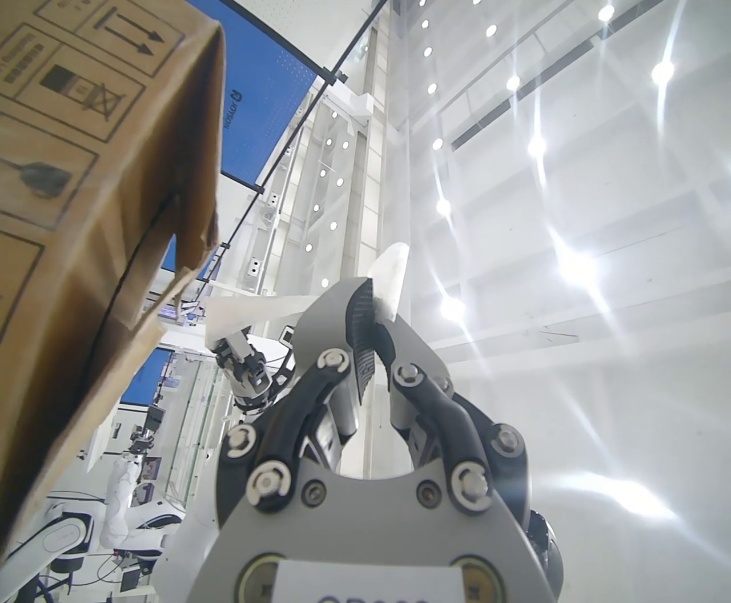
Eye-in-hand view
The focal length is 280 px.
(1) which of the point at (594, 310) and the box @ (85, 172) does the camera see from farther away
Solution: the point at (594, 310)
(2) nearer the camera? the point at (581, 541) or the point at (241, 255)
Solution: the point at (581, 541)
(3) Range to the point at (340, 309)?
Solution: approx. 11 centimeters
(4) Give the depth of the point at (575, 306) relative to the camera.
Solution: approx. 374 centimeters
(5) Where along the depth axis is the point at (417, 175), counting from the camera?
Solution: approx. 631 centimeters
(6) From where this photo was taken, how far away is the point at (573, 131)?
Solution: approx. 402 centimeters
